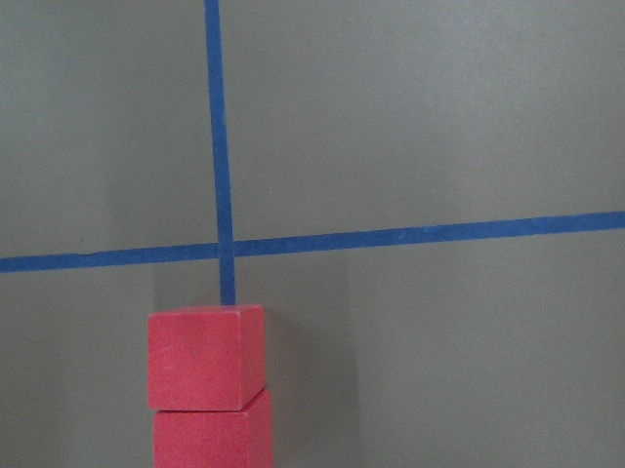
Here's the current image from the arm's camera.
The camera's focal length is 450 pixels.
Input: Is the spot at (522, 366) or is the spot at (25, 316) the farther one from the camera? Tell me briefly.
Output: The spot at (25, 316) is the more distant one.
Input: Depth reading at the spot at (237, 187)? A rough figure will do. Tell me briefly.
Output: Approximately 29 centimetres.
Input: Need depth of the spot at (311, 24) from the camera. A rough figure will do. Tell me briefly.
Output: Estimated at 29 centimetres.
